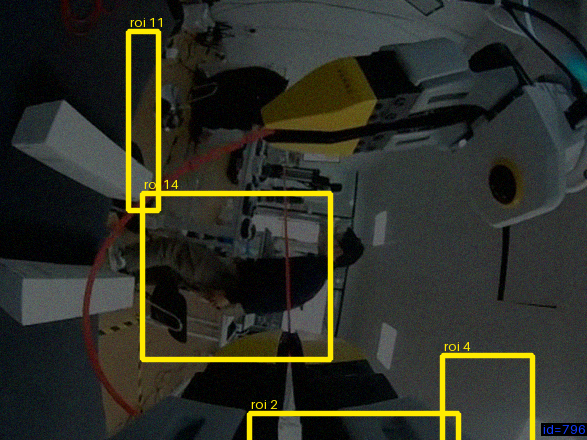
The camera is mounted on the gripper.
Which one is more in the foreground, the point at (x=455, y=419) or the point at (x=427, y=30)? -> the point at (x=455, y=419)
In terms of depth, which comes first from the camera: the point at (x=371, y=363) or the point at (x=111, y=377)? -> the point at (x=111, y=377)
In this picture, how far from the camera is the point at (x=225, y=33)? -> around 2.41 m
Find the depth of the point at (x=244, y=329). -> around 2.19 m
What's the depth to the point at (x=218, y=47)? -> around 2.49 m
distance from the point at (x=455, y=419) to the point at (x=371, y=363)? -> around 2.47 m
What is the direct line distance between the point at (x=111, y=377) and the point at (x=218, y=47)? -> around 3.25 m
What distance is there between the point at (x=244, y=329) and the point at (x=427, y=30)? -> around 3.25 m
